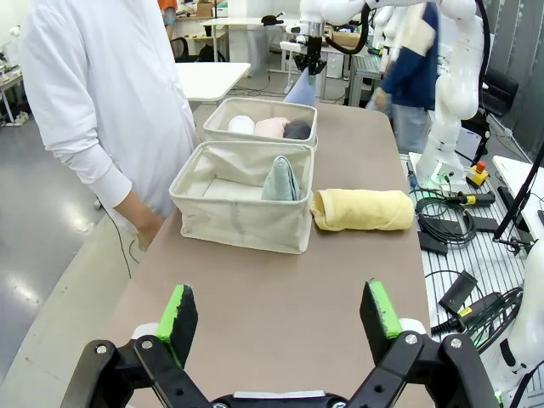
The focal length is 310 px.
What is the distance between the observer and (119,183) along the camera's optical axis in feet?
2.154

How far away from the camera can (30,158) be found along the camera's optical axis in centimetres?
257.6

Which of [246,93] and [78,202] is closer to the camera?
[78,202]

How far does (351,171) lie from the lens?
0.857 metres

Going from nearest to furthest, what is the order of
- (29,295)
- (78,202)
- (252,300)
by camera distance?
(252,300) < (29,295) < (78,202)

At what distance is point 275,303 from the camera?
0.547 m

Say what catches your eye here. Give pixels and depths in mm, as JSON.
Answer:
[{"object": "dark grey roll", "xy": [297, 129], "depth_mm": 862}]

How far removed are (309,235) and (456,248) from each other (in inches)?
20.31

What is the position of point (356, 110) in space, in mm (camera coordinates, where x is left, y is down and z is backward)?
(-349, -393, -1177)

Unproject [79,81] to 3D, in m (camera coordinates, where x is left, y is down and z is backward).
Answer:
(0.388, -0.257, -0.503)

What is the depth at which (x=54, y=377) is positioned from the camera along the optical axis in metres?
1.086

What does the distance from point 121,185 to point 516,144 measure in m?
4.272

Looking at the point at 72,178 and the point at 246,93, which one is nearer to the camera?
the point at 72,178

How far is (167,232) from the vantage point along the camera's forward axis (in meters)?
0.672

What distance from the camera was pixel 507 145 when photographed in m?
2.978

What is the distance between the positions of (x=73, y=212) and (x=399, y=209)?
7.338ft

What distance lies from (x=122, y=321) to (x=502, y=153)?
3850 millimetres

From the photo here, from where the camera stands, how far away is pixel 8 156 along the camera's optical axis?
2641 mm
